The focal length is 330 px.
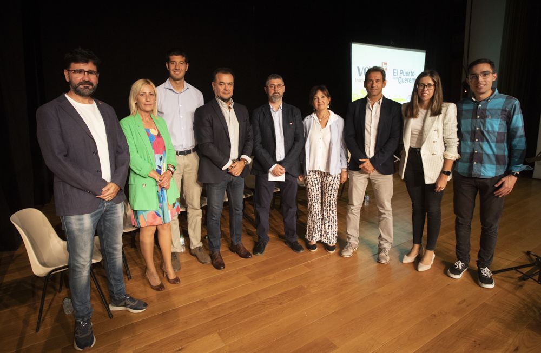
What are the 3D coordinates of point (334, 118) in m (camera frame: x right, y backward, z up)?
(0.58, -3.07, 0.54)

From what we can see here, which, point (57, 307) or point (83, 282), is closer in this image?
point (83, 282)

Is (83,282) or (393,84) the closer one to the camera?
(83,282)

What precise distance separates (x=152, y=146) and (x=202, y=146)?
48cm

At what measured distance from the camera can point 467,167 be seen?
263cm

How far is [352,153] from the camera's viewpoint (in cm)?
302

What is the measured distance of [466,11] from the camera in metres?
7.42

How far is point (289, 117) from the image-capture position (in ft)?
10.1

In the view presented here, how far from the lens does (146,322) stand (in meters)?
2.30

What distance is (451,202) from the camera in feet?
16.2

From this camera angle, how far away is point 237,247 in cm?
331

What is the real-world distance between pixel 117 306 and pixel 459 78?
843 cm

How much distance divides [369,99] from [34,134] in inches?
179

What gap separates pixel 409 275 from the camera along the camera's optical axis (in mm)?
2869

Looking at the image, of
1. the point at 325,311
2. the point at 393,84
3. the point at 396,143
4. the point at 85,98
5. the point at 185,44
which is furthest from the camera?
the point at 393,84

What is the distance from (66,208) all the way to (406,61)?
21.4 ft

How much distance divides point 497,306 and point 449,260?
742 mm

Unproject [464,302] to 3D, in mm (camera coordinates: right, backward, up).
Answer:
(1441, -2482, -937)

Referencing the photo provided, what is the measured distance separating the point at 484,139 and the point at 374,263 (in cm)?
139

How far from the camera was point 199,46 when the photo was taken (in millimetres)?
4980

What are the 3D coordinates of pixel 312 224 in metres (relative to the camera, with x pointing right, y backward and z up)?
(0.42, -3.33, -0.48)

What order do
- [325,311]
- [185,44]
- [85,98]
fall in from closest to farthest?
1. [85,98]
2. [325,311]
3. [185,44]

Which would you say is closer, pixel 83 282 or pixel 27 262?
pixel 83 282
